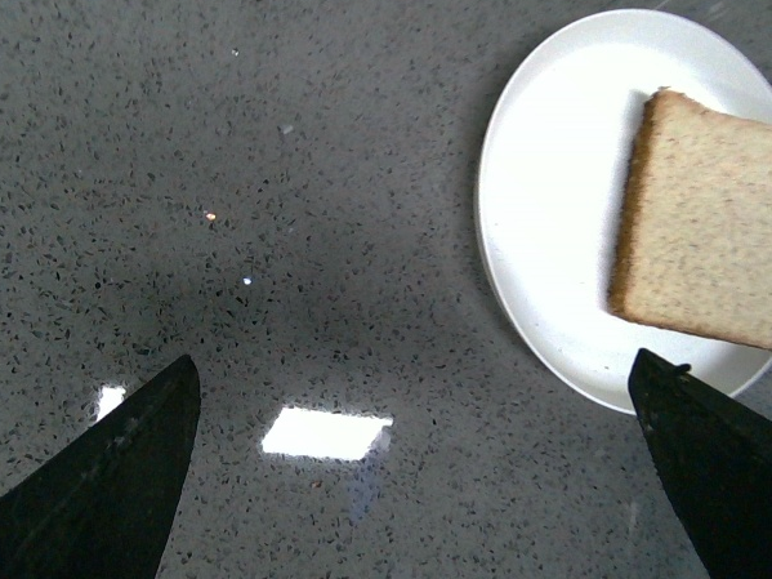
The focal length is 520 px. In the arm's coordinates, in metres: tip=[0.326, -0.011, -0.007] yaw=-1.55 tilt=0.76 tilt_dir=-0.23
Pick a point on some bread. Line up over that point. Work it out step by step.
Bread: at (692, 257)
Going straight down, the gripper lands at: (316, 375)
Offset right in the image ≈ 0.169 m
Offset up in the image ≈ 0.056 m
Image right, in the arm's axes = (cos(yaw), sin(yaw)) = (cos(-1.55), sin(-1.55)) = (0.021, -1.000)
Image up, in the arm's axes = (-sin(yaw), cos(yaw)) = (1.000, 0.021)
Move = offset right × image right + offset up × image up = 0.169 × (0.021, -1.000) + 0.056 × (1.000, 0.021) = (0.060, -0.168) m
New position = tip + move = (0.326, -0.011) + (0.060, -0.168) = (0.386, -0.179) m
Distance to move = √(0.060² + (-0.168)²) = 0.178 m
Already lined up (within 0.02 m)? 0.178 ≥ 0.02, so no
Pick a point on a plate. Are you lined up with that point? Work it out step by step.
Plate: at (563, 121)
Going straight down, the gripper lands at: (316, 375)
Offset right in the image ≈ 0.113 m
Offset up in the image ≈ 0.121 m
Image right, in the arm's axes = (cos(yaw), sin(yaw)) = (cos(-1.55), sin(-1.55)) = (0.021, -1.000)
Image up, in the arm's axes = (-sin(yaw), cos(yaw)) = (1.000, 0.021)
Move = offset right × image right + offset up × image up = 0.113 × (0.021, -1.000) + 0.121 × (1.000, 0.021) = (0.123, -0.110) m
New position = tip + move = (0.326, -0.011) + (0.123, -0.110) = (0.449, -0.121) m
Distance to move = √(0.123² + (-0.110)²) = 0.165 m
Lined up (within 0.02 m)? 0.165 ≥ 0.02, so no
